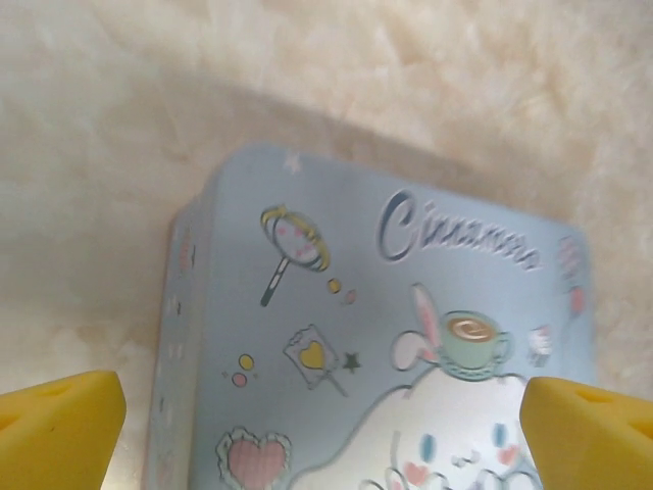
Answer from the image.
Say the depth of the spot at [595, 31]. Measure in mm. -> 376 millimetres
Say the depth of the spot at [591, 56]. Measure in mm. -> 367 millimetres
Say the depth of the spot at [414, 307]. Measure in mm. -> 125 millimetres
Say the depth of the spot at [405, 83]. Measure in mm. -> 240 millimetres
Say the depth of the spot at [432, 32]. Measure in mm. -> 257 millimetres
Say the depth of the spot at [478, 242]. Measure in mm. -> 143 millimetres
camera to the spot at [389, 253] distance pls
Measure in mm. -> 121 millimetres
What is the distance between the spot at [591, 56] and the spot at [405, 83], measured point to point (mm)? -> 250 millimetres
